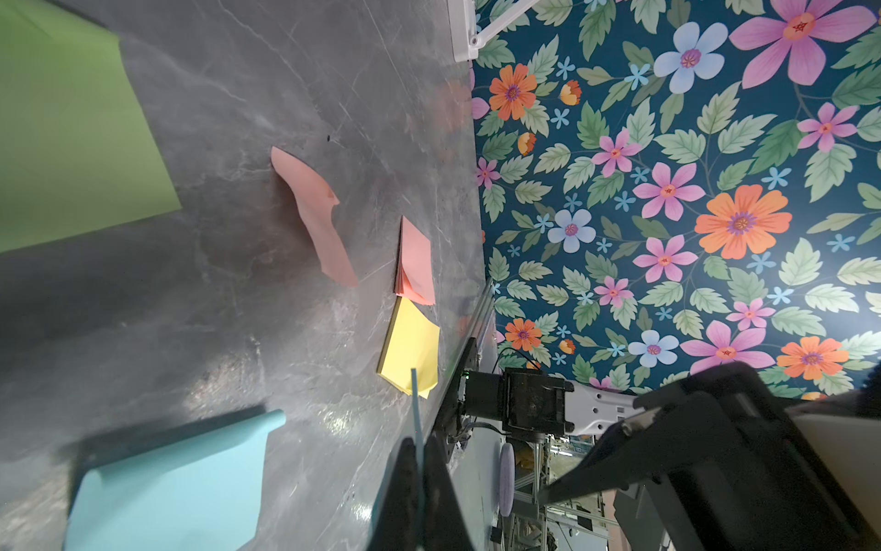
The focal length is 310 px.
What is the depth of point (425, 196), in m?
0.368
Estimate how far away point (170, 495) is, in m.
0.123
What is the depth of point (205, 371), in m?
0.137
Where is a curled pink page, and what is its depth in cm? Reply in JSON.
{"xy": [316, 199], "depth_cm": 20.0}
